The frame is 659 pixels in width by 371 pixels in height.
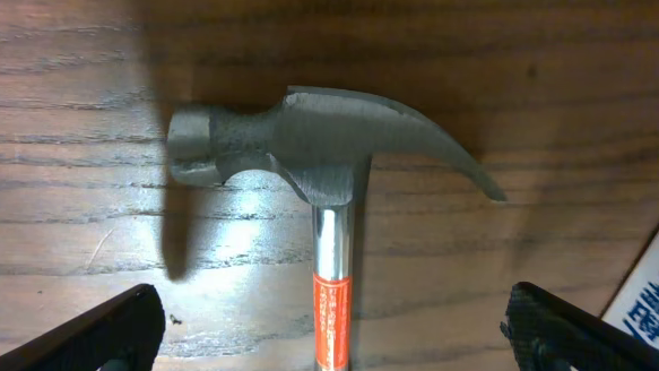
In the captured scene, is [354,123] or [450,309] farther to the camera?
[450,309]

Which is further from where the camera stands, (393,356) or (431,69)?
(393,356)

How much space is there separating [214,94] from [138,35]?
18 millimetres

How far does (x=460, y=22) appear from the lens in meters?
0.07

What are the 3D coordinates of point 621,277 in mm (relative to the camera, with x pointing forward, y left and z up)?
(105, -84, -26)

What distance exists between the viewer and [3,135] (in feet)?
0.27

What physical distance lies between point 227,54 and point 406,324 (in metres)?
0.09

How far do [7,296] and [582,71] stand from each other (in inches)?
6.39

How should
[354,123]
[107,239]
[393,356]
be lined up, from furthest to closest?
1. [393,356]
2. [107,239]
3. [354,123]

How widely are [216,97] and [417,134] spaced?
43mm

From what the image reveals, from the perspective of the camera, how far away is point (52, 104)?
79 millimetres

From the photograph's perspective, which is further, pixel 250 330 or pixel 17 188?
pixel 250 330

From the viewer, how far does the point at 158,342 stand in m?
0.10

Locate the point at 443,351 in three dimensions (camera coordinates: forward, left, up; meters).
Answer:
(0.121, -0.037, -0.054)

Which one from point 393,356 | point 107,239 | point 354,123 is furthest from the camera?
point 393,356

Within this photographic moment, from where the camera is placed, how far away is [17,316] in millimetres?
112

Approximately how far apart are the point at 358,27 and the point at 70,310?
116mm

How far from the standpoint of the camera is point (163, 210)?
0.09 m

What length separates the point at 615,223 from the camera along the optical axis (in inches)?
3.78

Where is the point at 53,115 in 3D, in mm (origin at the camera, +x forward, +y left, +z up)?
(80, 61, 15)

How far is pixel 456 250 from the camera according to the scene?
0.10m

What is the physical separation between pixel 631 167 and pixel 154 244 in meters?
0.12

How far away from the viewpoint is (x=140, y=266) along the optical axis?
10.2cm
